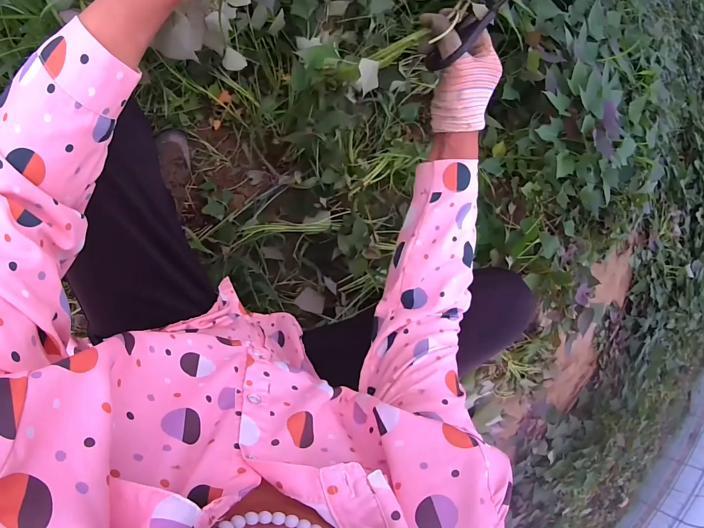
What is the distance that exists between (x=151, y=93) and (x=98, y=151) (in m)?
0.44

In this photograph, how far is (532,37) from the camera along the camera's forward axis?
60.1 cm

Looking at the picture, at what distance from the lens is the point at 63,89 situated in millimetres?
148

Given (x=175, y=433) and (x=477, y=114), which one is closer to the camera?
(x=175, y=433)

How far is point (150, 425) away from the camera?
0.20m

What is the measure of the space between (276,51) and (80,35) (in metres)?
0.56

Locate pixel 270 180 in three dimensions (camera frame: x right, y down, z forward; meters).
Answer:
(-0.161, -0.166, 0.713)

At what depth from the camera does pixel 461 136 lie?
361 mm

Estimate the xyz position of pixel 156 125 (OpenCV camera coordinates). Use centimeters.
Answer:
(-35.6, -25.5, 58.1)

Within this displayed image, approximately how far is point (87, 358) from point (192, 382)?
0.12m

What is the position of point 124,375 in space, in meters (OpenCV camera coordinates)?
(-0.143, 0.078, 0.200)

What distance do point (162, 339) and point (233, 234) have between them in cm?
40.5

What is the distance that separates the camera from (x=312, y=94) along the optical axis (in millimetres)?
527

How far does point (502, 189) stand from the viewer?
1.01 m

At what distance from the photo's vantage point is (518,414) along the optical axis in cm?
131.9

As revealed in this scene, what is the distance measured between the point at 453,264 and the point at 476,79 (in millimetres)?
194

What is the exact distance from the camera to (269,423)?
24.9cm

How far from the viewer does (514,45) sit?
0.62m

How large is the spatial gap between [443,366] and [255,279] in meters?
0.43
